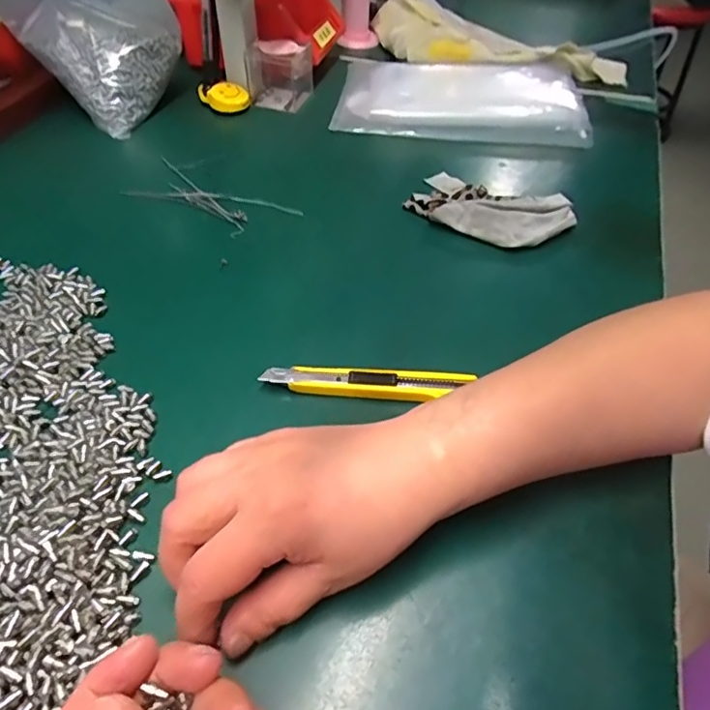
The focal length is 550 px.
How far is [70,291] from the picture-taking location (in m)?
0.391

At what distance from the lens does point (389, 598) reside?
255 mm

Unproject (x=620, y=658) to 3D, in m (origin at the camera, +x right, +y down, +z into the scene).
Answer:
(0.116, 0.132, 0.239)

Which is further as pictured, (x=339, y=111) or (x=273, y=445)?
(x=339, y=111)

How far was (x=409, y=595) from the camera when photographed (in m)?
0.255

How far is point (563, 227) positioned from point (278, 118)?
1.103 feet

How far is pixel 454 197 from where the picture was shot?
0.466 metres

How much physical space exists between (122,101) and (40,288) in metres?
0.269

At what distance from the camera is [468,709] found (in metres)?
0.225

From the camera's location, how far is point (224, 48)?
591 mm

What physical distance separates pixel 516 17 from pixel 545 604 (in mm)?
1181

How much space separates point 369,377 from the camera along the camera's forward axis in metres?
0.332

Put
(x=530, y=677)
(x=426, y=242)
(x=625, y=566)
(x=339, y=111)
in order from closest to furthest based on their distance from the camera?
(x=530, y=677), (x=625, y=566), (x=426, y=242), (x=339, y=111)

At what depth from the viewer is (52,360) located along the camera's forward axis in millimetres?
344

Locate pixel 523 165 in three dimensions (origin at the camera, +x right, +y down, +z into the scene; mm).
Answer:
(167, -187, 543)

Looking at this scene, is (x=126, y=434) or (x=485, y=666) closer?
(x=485, y=666)

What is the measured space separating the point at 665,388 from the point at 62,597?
11.82 inches

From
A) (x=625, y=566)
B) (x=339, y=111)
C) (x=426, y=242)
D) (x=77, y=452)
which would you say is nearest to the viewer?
(x=625, y=566)

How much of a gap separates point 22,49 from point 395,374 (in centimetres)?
54.8

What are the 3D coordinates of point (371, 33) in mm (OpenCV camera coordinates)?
(24, -449, 766)

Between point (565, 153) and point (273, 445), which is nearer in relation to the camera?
point (273, 445)

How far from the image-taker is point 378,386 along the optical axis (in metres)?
0.328
